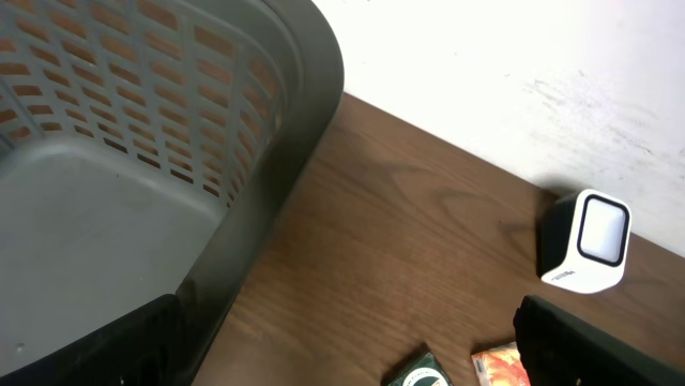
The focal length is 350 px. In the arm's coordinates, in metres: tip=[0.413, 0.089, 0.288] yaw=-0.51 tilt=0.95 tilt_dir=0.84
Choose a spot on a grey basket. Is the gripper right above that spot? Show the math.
Grey basket: pixel (155, 87)
Going straight down, the gripper lands at: (256, 352)
Gap right in the image ≈ -0.106 m
Gap up in the image ≈ 0.167 m
Image right, in the arm's axes = (cos(yaw), sin(yaw)) = (cos(-0.51), sin(-0.51)) = (0.873, -0.488)
Image up, in the arm's axes = (-sin(yaw), cos(yaw)) = (0.488, 0.873)
Move = gap right × image right + gap up × image up = -0.106 × (0.873, -0.488) + 0.167 × (0.488, 0.873) = (-0.011, 0.198) m
New position = tip + move = (0.413, 0.089) + (-0.011, 0.198) = (0.402, 0.287) m
Length of the move = √((-0.011)² + 0.198²) = 0.198 m
Lined up (within 0.02 m)? 0.198 ≥ 0.02, so no
